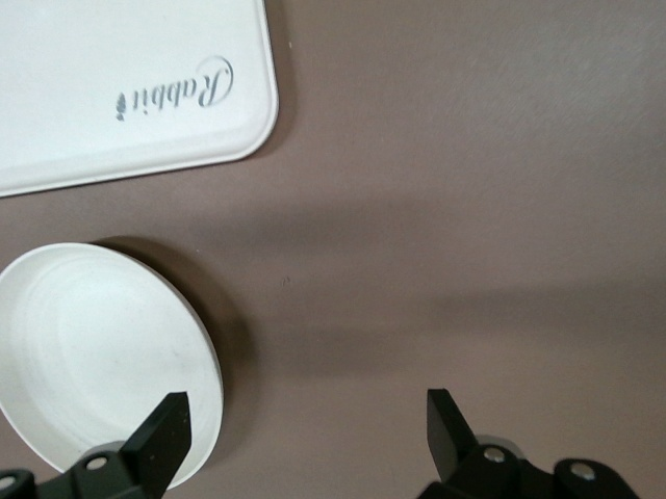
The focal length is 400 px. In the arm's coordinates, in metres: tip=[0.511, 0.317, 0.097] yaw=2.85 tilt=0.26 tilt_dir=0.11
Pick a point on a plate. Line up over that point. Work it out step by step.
Plate: pixel (100, 337)
Going straight down, the gripper lands at: (353, 312)
Error right in the picture ≈ -0.194 m
Error up in the picture ≈ -0.034 m
Picture right, in the arm's axes = (cos(yaw), sin(yaw)) = (cos(2.85), sin(2.85)) = (-0.958, 0.287)
Picture up, in the arm's axes = (-sin(yaw), cos(yaw)) = (-0.287, -0.958)
Move = error right × picture right + error up × picture up = -0.194 × (-0.958, 0.287) + (-0.034) × (-0.287, -0.958) = (0.196, -0.023) m
Goal = tip + move = (0.511, 0.317) + (0.196, -0.023) = (0.707, 0.294) m
Length of the move = √(0.196² + (-0.023)²) = 0.197 m
Lined up already (within 0.02 m)? 0.197 ≥ 0.02, so no
